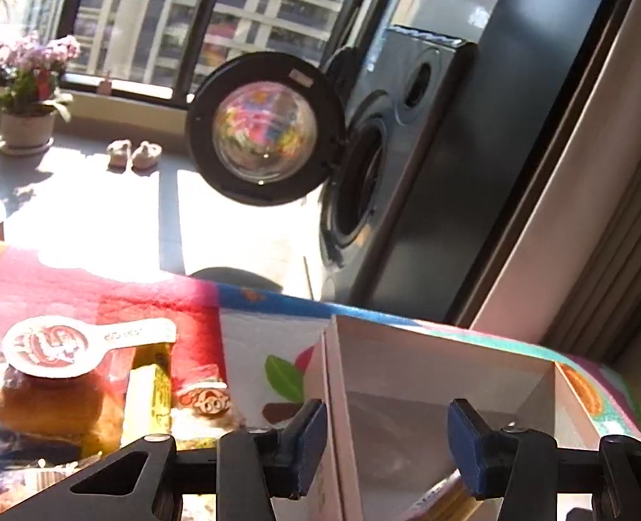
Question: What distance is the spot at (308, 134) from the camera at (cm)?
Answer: about 142.7 cm

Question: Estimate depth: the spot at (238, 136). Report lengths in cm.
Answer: about 144.5 cm

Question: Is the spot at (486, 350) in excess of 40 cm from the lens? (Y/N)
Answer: N

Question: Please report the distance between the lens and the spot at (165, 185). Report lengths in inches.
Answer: about 71.1 in

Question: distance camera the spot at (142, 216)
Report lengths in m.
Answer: about 1.566 m

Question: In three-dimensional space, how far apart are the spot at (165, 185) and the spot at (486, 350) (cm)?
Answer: about 170.3 cm

